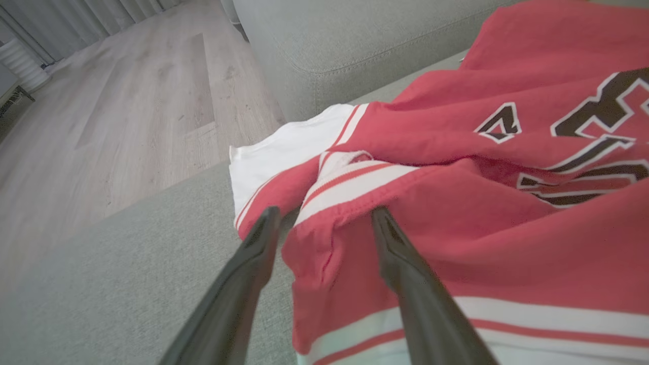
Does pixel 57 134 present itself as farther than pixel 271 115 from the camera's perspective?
Yes

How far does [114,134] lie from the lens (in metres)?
1.11

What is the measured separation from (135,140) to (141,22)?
2.26 meters

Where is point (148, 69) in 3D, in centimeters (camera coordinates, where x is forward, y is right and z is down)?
(150.3, -109.7, -77.7)

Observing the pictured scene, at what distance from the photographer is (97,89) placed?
152.4 cm

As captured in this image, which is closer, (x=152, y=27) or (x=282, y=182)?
(x=282, y=182)

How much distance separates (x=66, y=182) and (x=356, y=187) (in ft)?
4.53

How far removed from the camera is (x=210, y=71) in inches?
49.61

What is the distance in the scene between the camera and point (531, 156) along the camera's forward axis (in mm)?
118

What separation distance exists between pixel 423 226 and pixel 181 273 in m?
0.16

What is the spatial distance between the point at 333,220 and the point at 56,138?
6.153ft

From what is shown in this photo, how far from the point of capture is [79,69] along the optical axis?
1.94 metres

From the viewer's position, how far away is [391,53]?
0.38m

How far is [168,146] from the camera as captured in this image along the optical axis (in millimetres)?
946

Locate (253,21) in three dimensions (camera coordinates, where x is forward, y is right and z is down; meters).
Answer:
(0.634, -0.184, -0.452)

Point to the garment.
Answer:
(481,238)

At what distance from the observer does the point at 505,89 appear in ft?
0.60

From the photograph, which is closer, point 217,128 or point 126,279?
point 126,279
